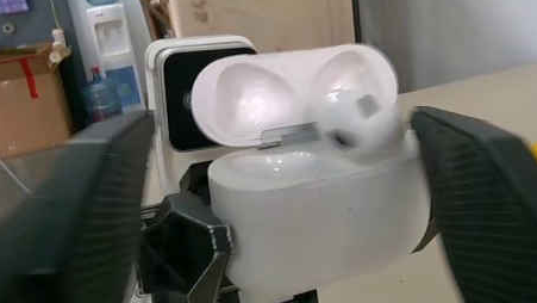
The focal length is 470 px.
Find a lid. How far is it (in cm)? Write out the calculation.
Pixel: (350, 73)
Endpoints: (192, 97), (395, 97)
Size in the image = 395 - 192 = 203 px
True size ≈ 5.2 cm
Depth = focal length * true size / size in the image = 470 * 5.2 / 203 = 12.0 cm
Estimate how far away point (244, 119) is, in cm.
12.2
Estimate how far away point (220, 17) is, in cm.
104.8
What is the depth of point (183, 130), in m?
0.195
